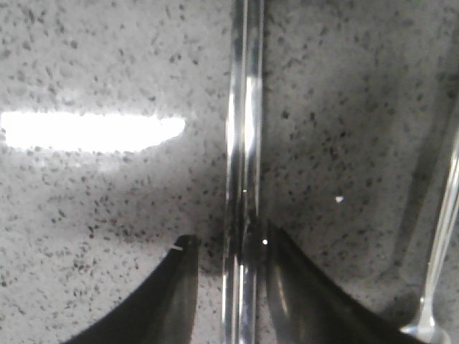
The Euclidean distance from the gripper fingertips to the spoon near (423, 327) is 8.5 centimetres.
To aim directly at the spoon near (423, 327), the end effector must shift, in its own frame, down.
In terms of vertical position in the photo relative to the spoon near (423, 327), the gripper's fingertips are further up.
